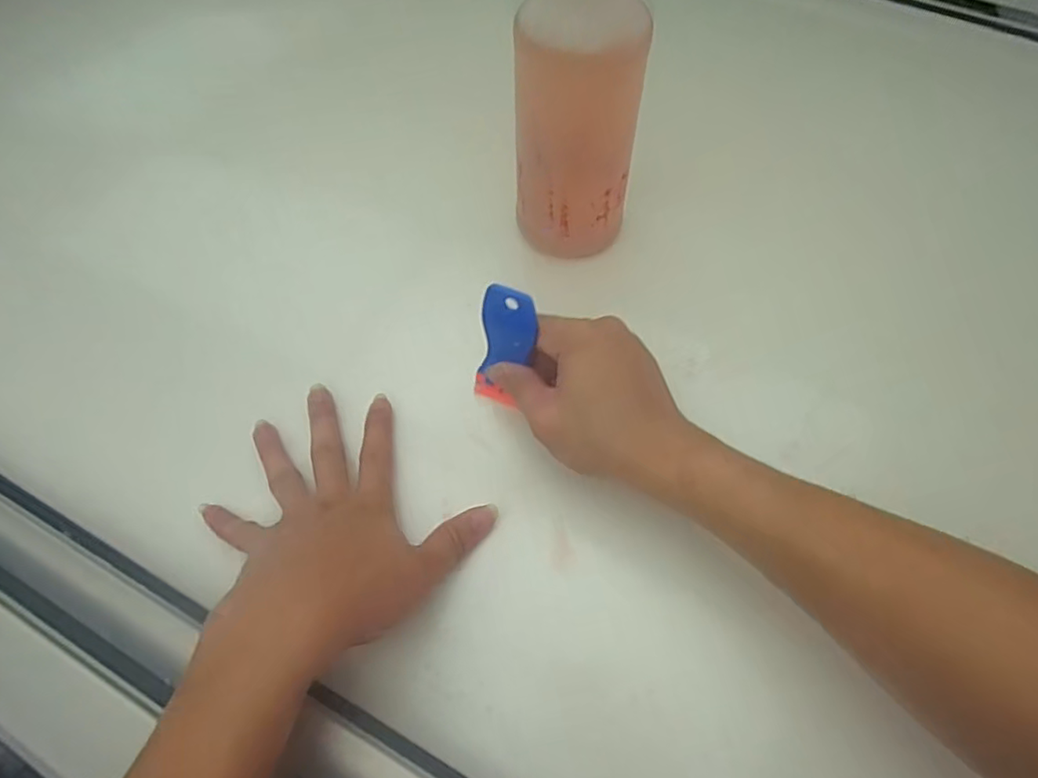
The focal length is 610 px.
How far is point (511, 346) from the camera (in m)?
0.381
